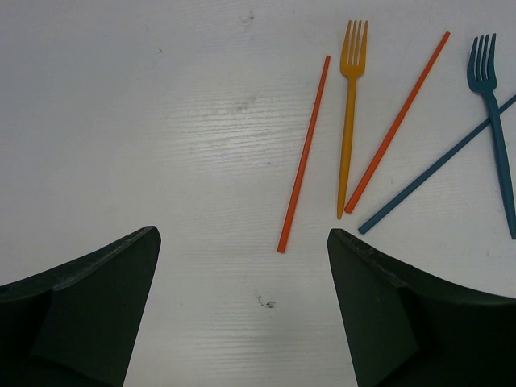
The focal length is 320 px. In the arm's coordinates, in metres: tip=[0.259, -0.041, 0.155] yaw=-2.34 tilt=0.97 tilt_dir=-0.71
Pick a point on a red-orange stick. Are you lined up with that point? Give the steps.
Red-orange stick: at (289, 218)
Going straight down, the gripper lands at: (262, 230)
Gap right in the image ≈ 0.025 m
Gap up in the image ≈ 0.012 m
Image right, in the arm's axes = (cos(yaw), sin(yaw)) = (cos(-2.34), sin(-2.34)) = (-0.696, -0.718)
Image up, in the arm's axes = (-sin(yaw), cos(yaw)) = (0.718, -0.696)
Move = gap right × image right + gap up × image up = 0.025 × (-0.696, -0.718) + 0.012 × (0.718, -0.696) = (-0.009, -0.026) m
Goal = tip + move = (0.259, -0.041) + (-0.009, -0.026) = (0.250, -0.067) m
Distance to move = √((-0.009)² + (-0.026)²) = 0.028 m
Lined up (within 0.02 m)? 0.028 ≥ 0.02, so no
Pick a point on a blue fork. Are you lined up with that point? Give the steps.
Blue fork: at (482, 82)
Going straight down, the gripper lands at: (262, 230)
Gap right in the image ≈ 0.196 m
Gap up in the image ≈ 0.131 m
Image right, in the arm's axes = (cos(yaw), sin(yaw)) = (cos(-2.34), sin(-2.34)) = (-0.696, -0.718)
Image up, in the arm's axes = (-sin(yaw), cos(yaw)) = (0.718, -0.696)
Move = gap right × image right + gap up × image up = 0.196 × (-0.696, -0.718) + 0.131 × (0.718, -0.696) = (-0.042, -0.232) m
Goal = tip + move = (0.259, -0.041) + (-0.042, -0.232) = (0.217, -0.273) m
Distance to move = √((-0.042)² + (-0.232)²) = 0.236 m
Lined up (within 0.02 m)? 0.236 ≥ 0.02, so no
